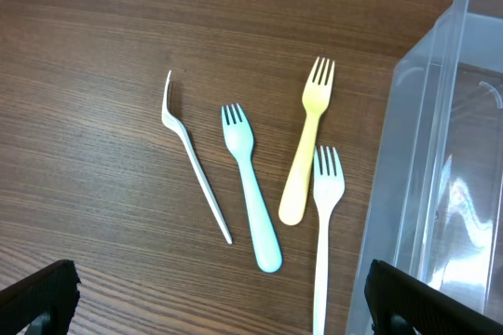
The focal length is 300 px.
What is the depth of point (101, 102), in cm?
29.4
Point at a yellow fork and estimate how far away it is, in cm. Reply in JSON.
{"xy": [319, 87], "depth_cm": 28.7}
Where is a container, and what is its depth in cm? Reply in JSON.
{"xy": [442, 223], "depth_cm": 26.9}
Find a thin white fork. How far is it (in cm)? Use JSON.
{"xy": [329, 180], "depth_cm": 26.5}
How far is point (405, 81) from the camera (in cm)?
28.4
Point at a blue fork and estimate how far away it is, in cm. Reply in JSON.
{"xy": [236, 125], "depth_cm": 27.6}
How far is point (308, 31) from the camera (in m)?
0.303
